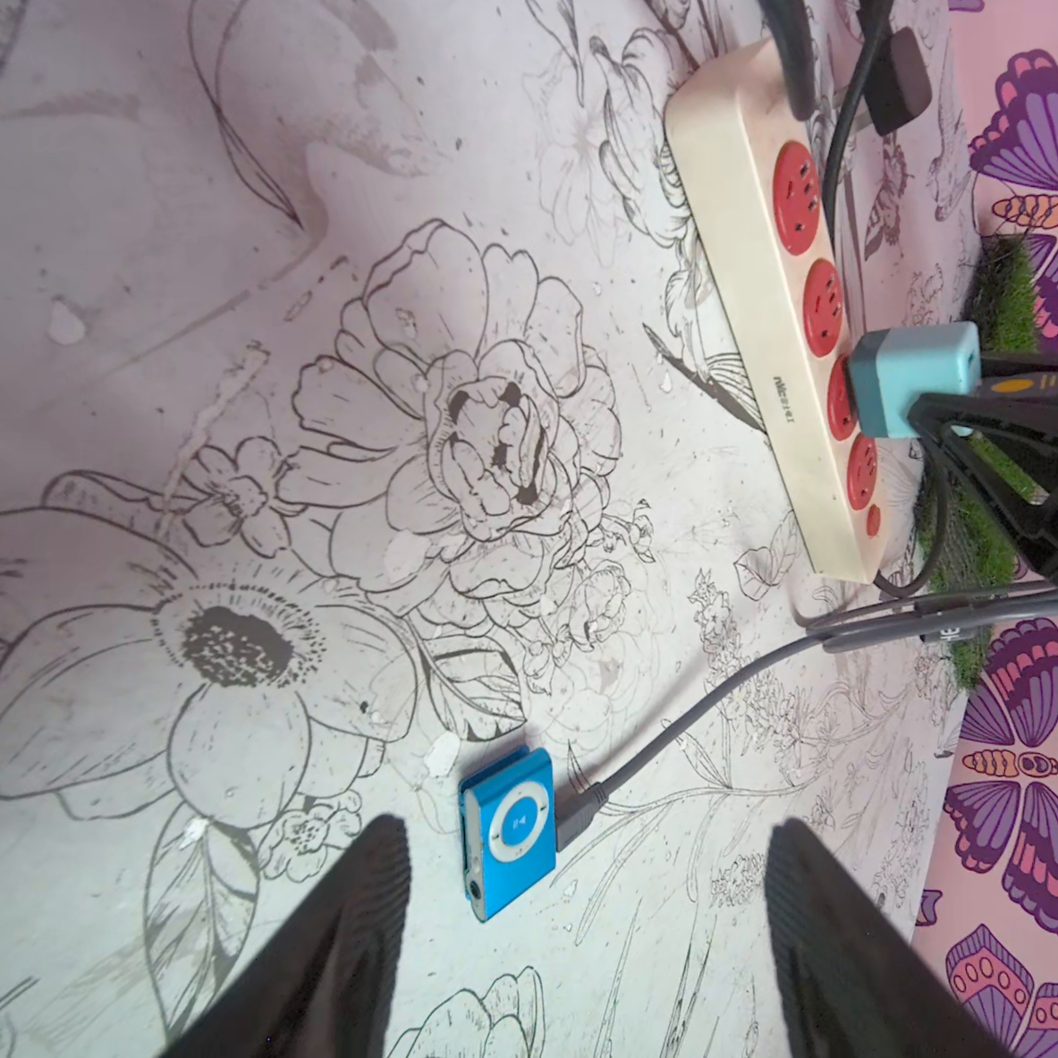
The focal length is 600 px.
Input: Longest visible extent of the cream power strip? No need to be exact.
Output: From one end to the other, the cream power strip is roughly 25 centimetres.
